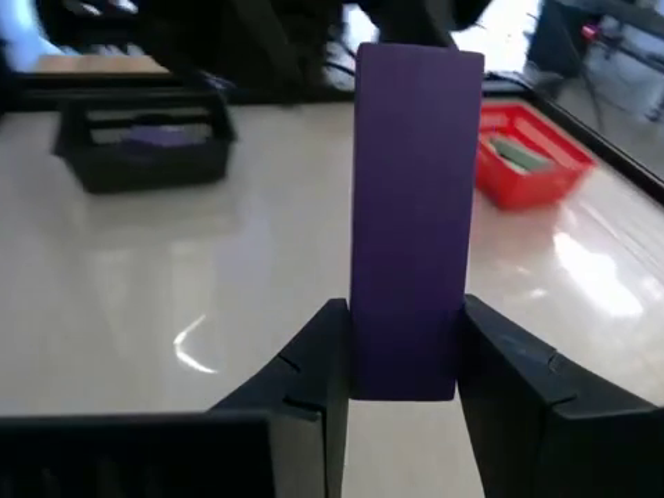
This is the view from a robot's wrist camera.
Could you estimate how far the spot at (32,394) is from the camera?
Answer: The distance from the camera to the spot at (32,394) is 11.4 inches.
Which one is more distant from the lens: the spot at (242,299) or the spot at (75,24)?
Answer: Seen from the camera, of the spot at (242,299) and the spot at (75,24) the further one is the spot at (242,299).
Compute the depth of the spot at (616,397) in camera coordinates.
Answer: The spot at (616,397) has a depth from the camera of 2.3 inches.
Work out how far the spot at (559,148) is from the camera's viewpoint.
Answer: The range from the camera to the spot at (559,148) is 19.4 inches.
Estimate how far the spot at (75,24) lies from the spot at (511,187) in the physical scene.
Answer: Straight-line distance, the spot at (511,187) to the spot at (75,24): 15.2 inches.
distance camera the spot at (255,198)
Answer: Relative to the camera, the spot at (255,198) sits at a depth of 18.0 inches.
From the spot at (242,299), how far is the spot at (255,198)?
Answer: The estimated distance from the spot at (255,198) to the spot at (242,299) is 5.3 inches.
